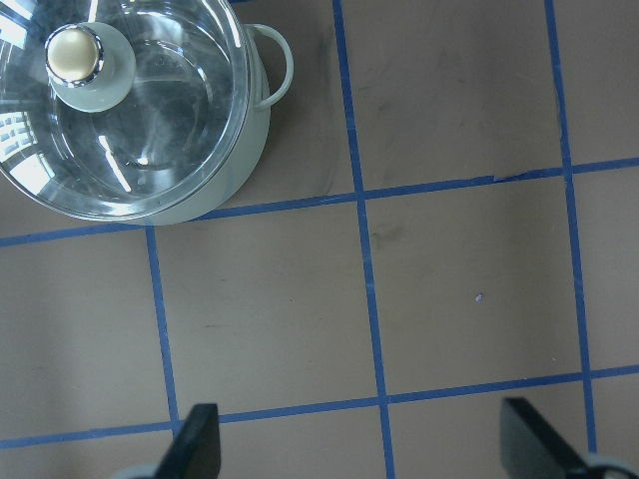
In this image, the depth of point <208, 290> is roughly 0.530 m.
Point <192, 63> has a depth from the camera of 0.439 m.
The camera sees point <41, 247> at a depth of 0.528 m.
